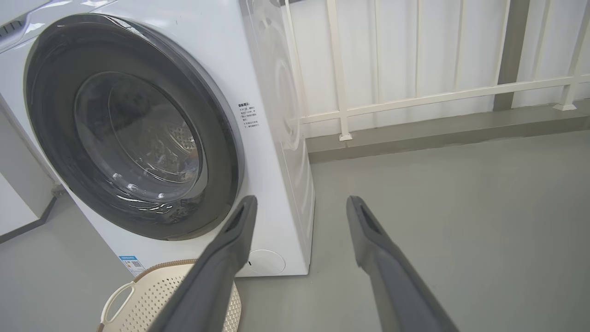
Question: Depth check: is the white railing @ x=417, y=98 in front of the spot at pixel x=156, y=56 from the camera's point of view? (yes/no)
Answer: No.

Question: the depth at the spot at pixel x=217, y=85 (meters)?
Answer: About 0.388 m.

Question: Do you think the spot at pixel x=243, y=132 or the spot at pixel x=423, y=83 is closer to the camera?
Answer: The spot at pixel x=243, y=132.

Question: How far away from the viewer does the spot at pixel x=515, y=80 sit (meters)?
Answer: About 0.993 m.

Question: Please tell me the depth of the spot at pixel x=335, y=252 as seen from the camera. In meters, please.
Answer: About 0.664 m.

Question: How much distance lies between the spot at pixel x=423, y=83 and the spot at pixel x=243, y=132, point to point (meters)?
Answer: About 1.039 m.

